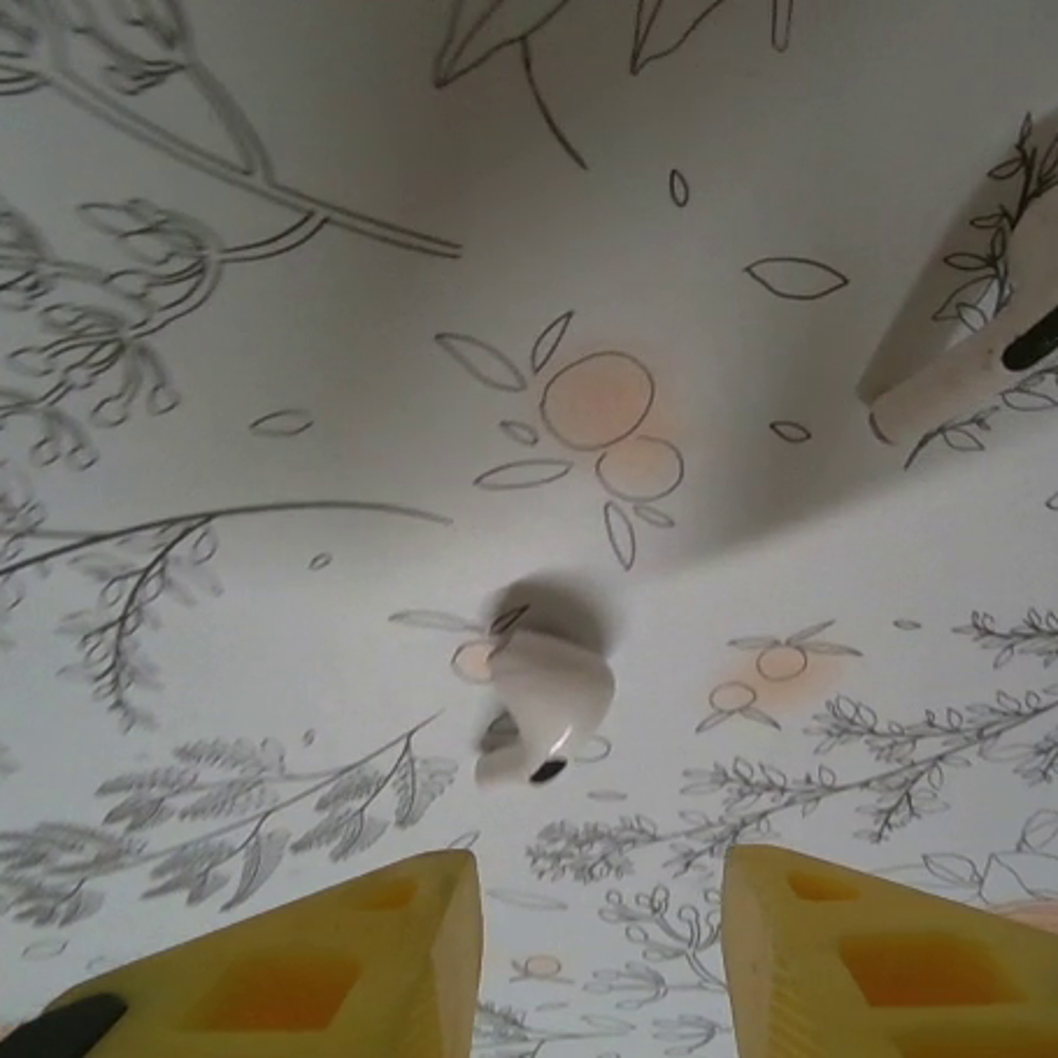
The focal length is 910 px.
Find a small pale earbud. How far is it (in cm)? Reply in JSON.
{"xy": [554, 687], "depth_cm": 11.5}
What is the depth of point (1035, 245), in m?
0.083
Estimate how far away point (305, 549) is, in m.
0.113
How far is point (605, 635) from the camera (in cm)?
12.0
